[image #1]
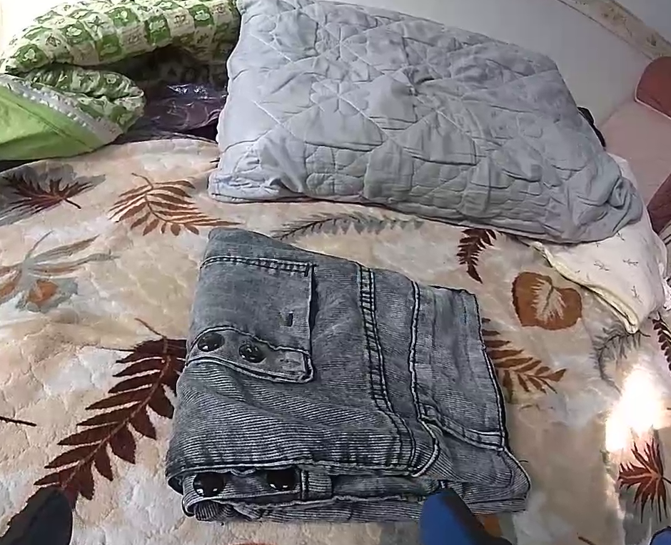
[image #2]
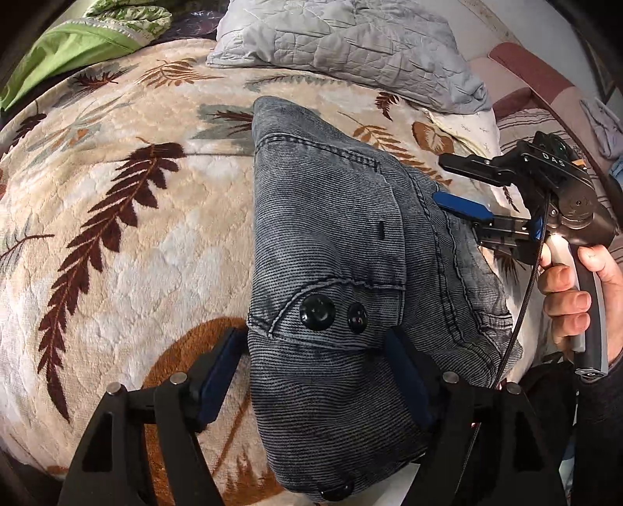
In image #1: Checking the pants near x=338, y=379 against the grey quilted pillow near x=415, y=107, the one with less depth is the pants.
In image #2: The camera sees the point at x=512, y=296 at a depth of 22.6 cm.
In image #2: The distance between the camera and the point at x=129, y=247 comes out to 11.8 cm.
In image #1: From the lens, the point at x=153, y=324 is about 31.4 cm away.
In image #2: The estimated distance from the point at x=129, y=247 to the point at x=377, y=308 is 14.9 cm.
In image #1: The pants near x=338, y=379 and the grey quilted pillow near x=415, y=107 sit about 43.7 cm from each other.
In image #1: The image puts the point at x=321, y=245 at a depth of 48.3 cm.
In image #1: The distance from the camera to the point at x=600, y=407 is 33.6 cm.
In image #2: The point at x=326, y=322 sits 9.1 cm from the camera.
